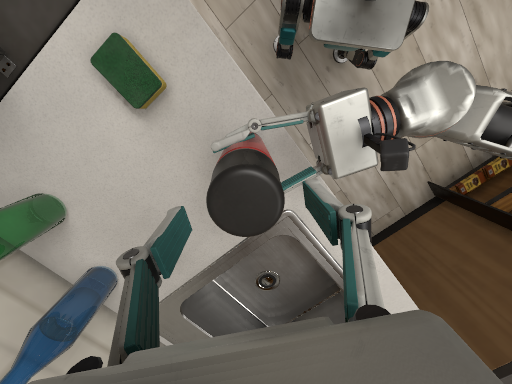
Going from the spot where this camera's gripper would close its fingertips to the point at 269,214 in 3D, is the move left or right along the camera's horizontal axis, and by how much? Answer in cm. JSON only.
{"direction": "right", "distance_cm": 2.0}

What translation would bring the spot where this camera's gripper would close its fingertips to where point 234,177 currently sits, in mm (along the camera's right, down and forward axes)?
(-9, -28, 3)

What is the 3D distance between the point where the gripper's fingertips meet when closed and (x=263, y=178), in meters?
0.03

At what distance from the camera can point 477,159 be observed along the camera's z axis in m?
1.42

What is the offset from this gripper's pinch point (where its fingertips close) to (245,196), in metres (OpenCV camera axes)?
(-0.001, -0.013, 0.009)

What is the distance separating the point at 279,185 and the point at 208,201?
0.06m

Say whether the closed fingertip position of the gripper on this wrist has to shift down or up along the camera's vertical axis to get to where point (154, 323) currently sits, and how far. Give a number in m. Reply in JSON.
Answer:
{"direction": "down", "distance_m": 0.042}

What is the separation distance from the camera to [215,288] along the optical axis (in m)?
0.75

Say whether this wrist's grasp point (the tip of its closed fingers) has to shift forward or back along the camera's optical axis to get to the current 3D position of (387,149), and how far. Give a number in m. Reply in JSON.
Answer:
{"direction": "forward", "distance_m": 0.038}

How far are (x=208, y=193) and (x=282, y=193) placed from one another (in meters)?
0.06

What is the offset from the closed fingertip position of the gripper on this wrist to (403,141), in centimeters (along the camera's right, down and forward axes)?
(15.0, -6.5, 3.7)

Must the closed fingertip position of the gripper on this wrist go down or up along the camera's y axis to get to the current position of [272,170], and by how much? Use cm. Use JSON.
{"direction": "up", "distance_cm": 3.6}

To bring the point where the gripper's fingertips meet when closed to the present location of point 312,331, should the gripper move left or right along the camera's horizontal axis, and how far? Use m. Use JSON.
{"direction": "right", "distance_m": 0.020}

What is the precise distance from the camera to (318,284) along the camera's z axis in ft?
2.57

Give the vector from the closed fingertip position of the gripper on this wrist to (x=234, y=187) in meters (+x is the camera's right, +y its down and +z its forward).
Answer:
(-0.010, -0.020, 0.006)

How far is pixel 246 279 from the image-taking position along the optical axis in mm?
762

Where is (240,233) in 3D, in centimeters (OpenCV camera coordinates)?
(-1.4, 3.7, 19.4)

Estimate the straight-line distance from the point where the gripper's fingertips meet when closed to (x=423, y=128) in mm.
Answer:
246

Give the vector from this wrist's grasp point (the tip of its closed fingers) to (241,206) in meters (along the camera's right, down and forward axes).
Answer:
(-0.004, -0.005, 0.012)

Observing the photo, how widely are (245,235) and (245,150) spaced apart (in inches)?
3.41
